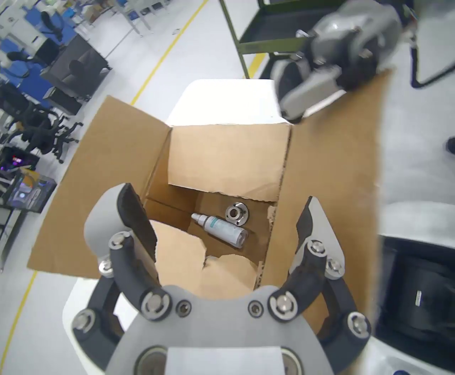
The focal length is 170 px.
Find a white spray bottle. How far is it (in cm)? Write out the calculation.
Pixel: (220, 227)
Opposite edges: (214, 236), (222, 219)
Apparent size = sqrt((222 - 214)^2 + (236 - 219)^2) = 19 px
True size: about 4.0 cm
Depth = focal length * true size / apparent size = 170 * 4.0 / 19 = 35.8 cm
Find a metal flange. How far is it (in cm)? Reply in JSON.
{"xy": [236, 213], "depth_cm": 38.3}
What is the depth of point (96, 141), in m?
0.28
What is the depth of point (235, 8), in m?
2.06
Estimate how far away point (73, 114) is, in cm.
292.5
